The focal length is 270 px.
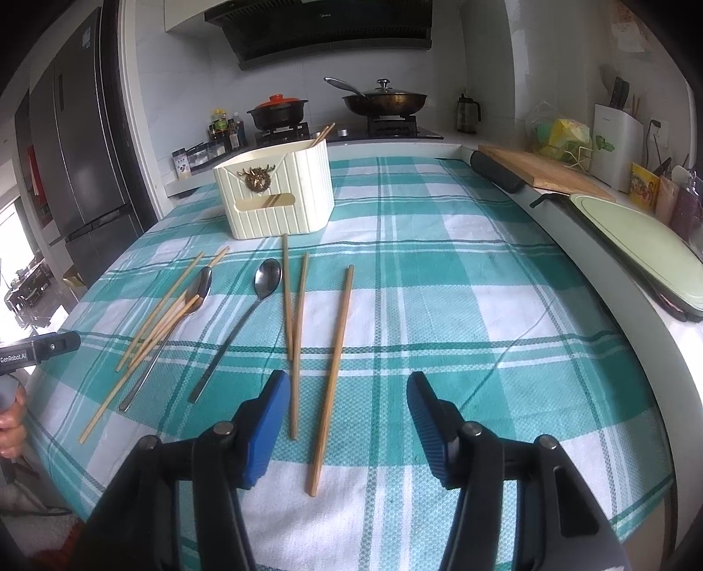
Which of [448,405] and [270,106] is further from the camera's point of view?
[270,106]

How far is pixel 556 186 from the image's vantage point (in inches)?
12.28

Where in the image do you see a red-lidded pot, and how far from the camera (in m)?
(277, 112), 0.814 m

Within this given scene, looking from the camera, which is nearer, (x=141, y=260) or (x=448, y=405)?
(x=448, y=405)

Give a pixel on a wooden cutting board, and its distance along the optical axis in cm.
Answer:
(541, 174), 34.1 cm

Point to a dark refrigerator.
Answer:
(84, 145)

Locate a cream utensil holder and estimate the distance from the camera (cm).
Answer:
(277, 193), 35.0 cm

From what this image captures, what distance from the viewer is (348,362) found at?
213mm

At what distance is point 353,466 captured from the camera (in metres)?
0.148

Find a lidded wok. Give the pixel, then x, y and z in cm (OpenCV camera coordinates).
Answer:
(385, 100), at (12.9, -69.4, 72.3)

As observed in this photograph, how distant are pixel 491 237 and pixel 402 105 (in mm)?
730

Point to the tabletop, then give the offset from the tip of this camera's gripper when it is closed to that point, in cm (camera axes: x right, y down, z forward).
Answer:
(440, 281), offset (9.7, -6.0, 14.5)

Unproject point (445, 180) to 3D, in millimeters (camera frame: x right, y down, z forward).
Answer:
(224, -281, 539)

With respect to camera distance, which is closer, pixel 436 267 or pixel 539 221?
pixel 436 267

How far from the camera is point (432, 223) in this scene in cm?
37.5

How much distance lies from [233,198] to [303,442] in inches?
13.65

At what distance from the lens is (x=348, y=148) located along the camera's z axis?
69.6 cm

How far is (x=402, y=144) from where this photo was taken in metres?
0.675

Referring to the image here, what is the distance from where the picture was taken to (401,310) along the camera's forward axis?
250 millimetres

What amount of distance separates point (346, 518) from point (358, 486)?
23mm

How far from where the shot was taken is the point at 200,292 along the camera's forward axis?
289mm

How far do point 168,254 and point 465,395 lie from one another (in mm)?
509

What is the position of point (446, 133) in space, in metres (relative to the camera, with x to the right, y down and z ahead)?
(0.403, -0.690, 0.884)
